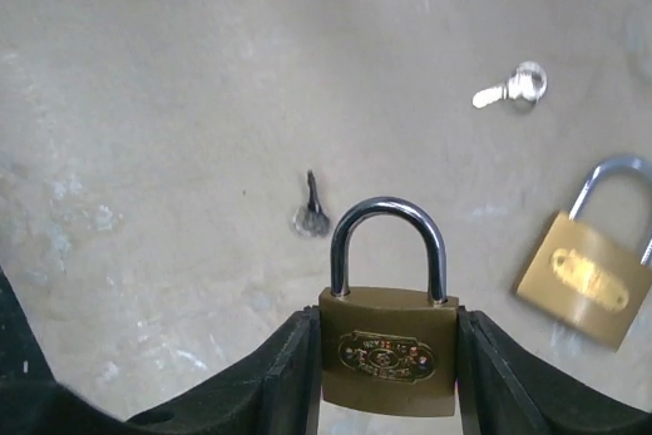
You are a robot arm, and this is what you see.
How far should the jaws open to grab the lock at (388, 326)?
Around 3.5 cm.
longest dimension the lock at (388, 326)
Around 5.7 cm.
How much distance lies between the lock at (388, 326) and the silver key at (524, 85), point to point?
Around 20.5 cm.
